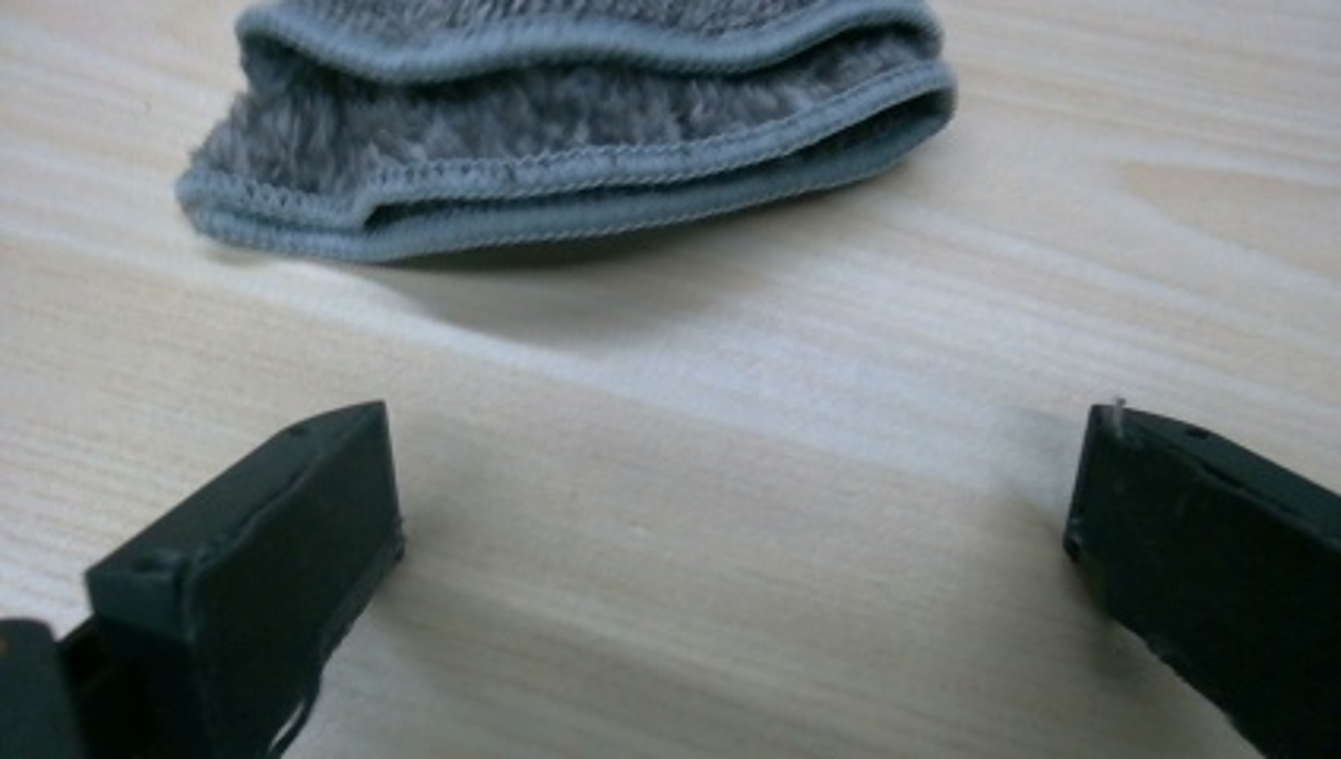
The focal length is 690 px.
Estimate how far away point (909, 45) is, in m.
0.114
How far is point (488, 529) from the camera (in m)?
0.100
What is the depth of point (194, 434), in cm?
10.7
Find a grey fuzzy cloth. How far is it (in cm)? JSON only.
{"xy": [450, 124], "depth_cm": 10.7}
